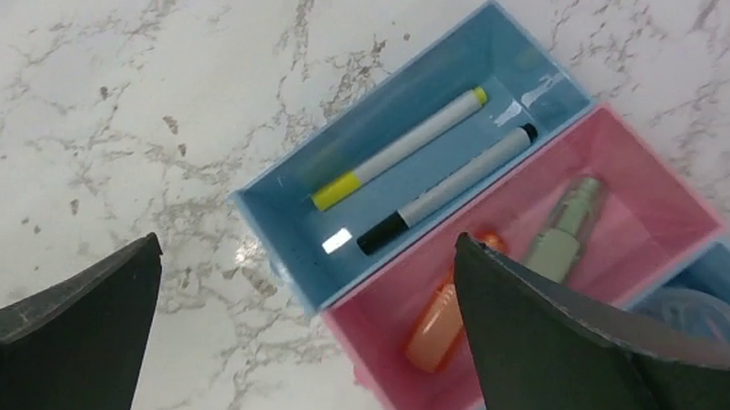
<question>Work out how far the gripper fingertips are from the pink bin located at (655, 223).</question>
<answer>About 220 mm.</answer>
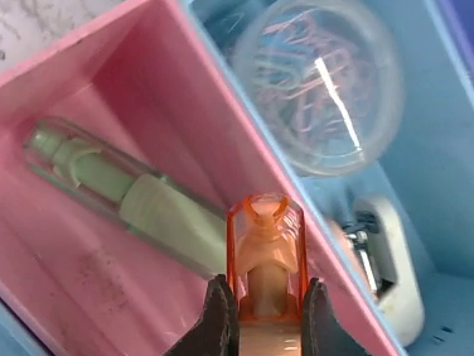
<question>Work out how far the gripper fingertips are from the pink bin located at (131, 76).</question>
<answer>About 96 mm.</answer>
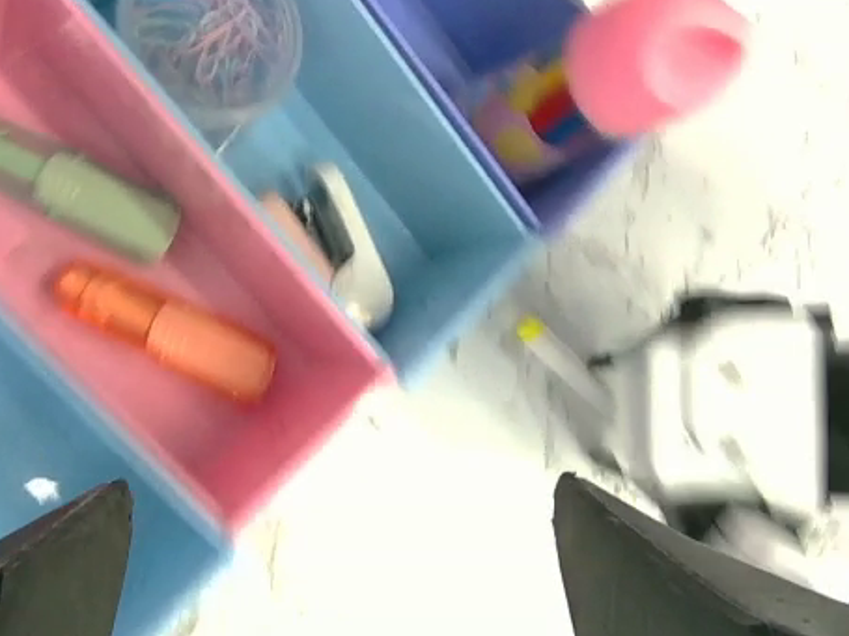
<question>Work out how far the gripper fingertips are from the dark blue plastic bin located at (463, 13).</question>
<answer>About 244 mm.</answer>
